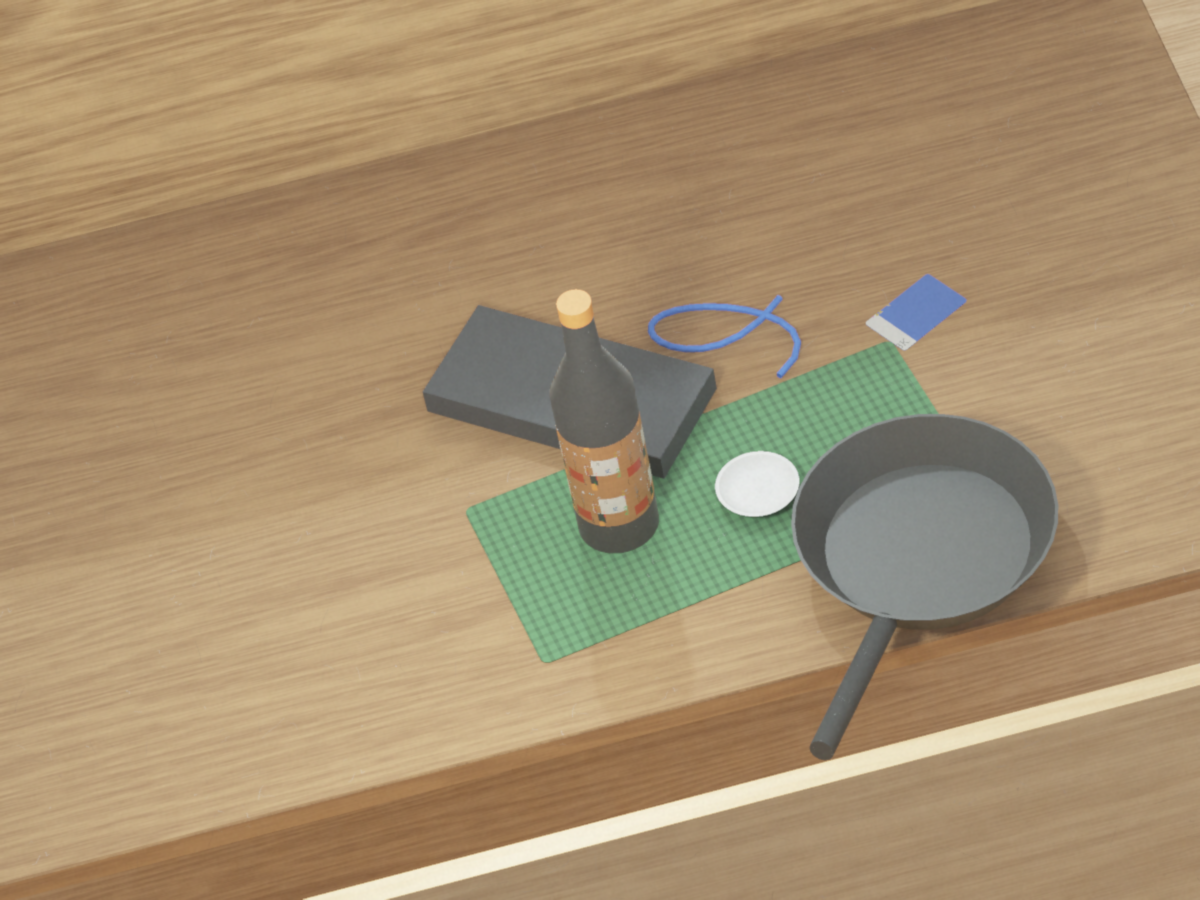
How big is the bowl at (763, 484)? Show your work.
Physical size ≈ 7.6 cm
Edge pixels: (716, 484), (798, 484)
Size in pixels = 798 - 716 = 82 px
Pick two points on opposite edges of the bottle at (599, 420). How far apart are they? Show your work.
Physical size ≈ 7.6 cm
Edge pixels: (556, 429), (639, 413)
Size in pixels = √((639 - 556)² + (429 - 413)²) = 85 px
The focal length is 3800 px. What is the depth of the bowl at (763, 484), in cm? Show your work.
Distance from the camera = focal length × physical size / size in pixels = 3800 × 7.6 / 82 = 352.2 cm
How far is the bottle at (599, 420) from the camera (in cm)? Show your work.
Distance from the camera = focal length × physical size / size in pixels = 3800 × 7.6 / 85 = 339.8 cm
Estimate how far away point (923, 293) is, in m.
3.652
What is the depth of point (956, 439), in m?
3.492
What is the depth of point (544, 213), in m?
3.791
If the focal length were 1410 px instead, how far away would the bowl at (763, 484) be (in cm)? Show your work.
Distance from the camera = focal length × physical size / size in pixels = 1410 × 7.6 / 82 = 130.7 cm
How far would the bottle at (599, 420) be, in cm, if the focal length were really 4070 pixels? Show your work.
Distance from the camera = focal length × physical size / size in pixels = 4070 × 7.6 / 85 = 363.9 cm
